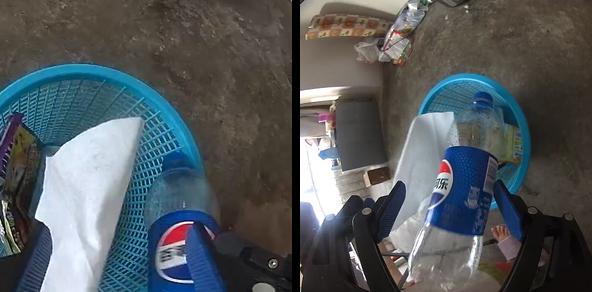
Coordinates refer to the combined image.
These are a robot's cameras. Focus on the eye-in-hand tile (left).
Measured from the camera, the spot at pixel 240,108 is 69.9cm away.
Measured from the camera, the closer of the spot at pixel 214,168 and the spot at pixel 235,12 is the spot at pixel 214,168.
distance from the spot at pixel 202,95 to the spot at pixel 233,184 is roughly 20.1cm
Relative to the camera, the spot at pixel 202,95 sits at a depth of 65.5cm.
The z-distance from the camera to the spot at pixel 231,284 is 8.1cm.
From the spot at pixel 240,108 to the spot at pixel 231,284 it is 65.9cm.
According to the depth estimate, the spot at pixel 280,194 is 70.6cm from the camera.
